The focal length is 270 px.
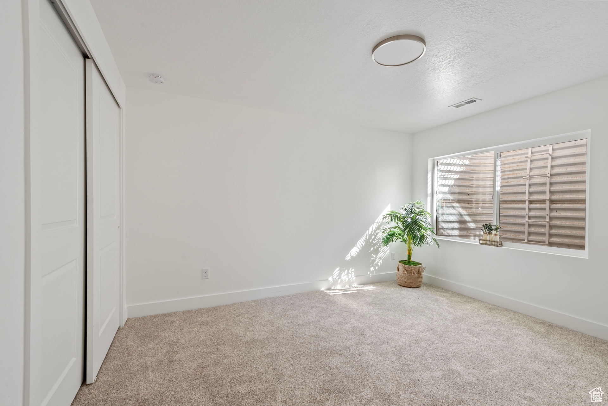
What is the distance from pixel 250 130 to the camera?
337cm

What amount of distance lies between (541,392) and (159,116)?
3919 millimetres

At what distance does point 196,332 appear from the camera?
2.49 m

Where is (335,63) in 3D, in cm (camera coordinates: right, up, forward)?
(27, 118, 230)

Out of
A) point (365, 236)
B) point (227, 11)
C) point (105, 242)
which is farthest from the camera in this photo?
point (365, 236)

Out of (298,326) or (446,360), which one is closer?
(446,360)

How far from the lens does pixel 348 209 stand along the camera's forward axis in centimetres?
402

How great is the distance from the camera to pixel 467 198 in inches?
151

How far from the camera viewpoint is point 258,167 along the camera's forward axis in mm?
3418

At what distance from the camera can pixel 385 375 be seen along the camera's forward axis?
6.26ft

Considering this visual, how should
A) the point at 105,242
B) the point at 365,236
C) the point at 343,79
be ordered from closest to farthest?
the point at 105,242 → the point at 343,79 → the point at 365,236

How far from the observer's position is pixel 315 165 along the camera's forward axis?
3799mm

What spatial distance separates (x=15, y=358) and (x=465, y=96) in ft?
12.5

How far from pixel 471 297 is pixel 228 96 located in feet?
12.7

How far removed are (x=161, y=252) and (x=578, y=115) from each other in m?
4.41

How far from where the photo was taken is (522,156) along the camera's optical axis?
3.18m

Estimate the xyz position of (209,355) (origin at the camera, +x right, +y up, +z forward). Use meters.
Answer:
(-0.73, -1.18, 2.12)

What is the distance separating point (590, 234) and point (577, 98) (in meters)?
1.30

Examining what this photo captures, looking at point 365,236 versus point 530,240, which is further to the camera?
point 365,236

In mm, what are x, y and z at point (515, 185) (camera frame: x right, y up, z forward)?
(2528, 214, 3273)

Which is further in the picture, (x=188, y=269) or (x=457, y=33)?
(x=188, y=269)

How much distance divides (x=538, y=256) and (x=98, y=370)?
411 centimetres

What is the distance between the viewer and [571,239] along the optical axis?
278 centimetres
